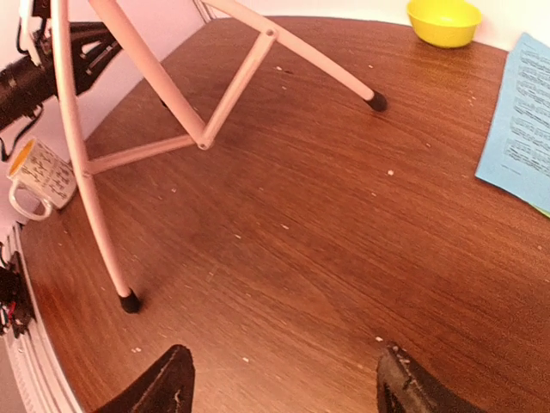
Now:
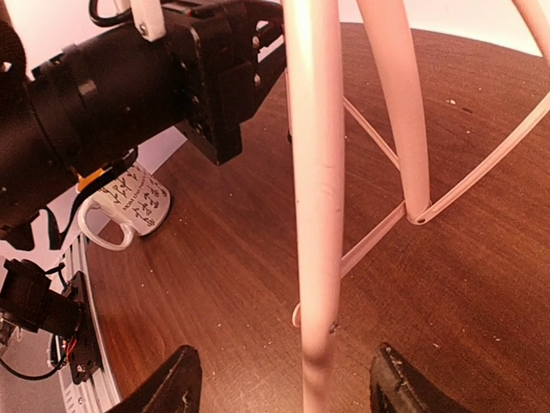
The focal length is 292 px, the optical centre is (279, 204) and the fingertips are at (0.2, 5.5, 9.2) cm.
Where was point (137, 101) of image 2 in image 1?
[32, 89]
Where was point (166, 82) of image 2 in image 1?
[44, 82]
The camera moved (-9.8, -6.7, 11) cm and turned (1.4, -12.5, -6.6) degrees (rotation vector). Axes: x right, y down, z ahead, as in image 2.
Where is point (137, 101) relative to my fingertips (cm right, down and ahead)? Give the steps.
Match in image 1: (32, 89)
Lens distortion: too large to triangulate
Depth by eye ~ 10.0 cm
Right of the camera ~ -5.6 cm
Down from the camera ~ -4.0 cm
Offset = (right, down, depth) - fingertips = (-5.6, -4.0, 10.0) - (0.2, 5.5, 9.2) = (-5.8, -9.5, 0.8) cm
Is that point where the fingertips would close? no
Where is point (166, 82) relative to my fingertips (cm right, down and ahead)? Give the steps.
Match in image 1: (44, 82)
Lens distortion: too large to triangulate
Depth by eye ~ 10.4 cm
Right of the camera ~ -4.5 cm
Down from the camera ~ -4.9 cm
Offset = (right, down, depth) - fingertips = (-4.5, -4.9, 10.4) - (0.2, 5.5, 9.2) = (-4.7, -10.4, 1.2) cm
Is that point where the fingertips would close? no
